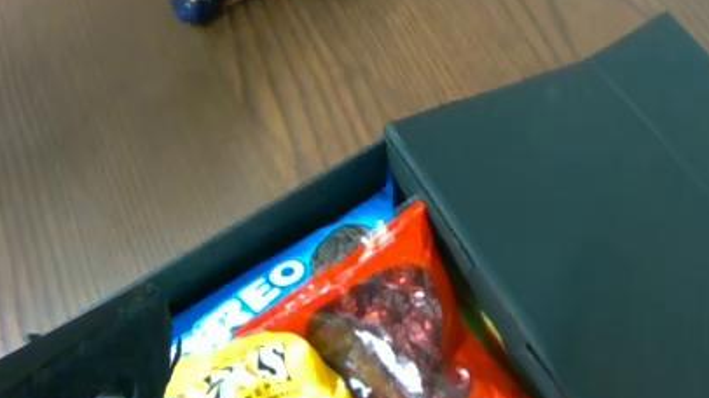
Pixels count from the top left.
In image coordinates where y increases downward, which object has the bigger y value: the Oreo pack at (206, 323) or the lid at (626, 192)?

The Oreo pack

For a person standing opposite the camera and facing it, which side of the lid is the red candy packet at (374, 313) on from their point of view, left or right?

Right

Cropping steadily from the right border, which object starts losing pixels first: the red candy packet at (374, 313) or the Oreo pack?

The red candy packet

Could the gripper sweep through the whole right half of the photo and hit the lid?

Yes

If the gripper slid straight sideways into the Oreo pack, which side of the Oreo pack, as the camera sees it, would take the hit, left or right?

Right

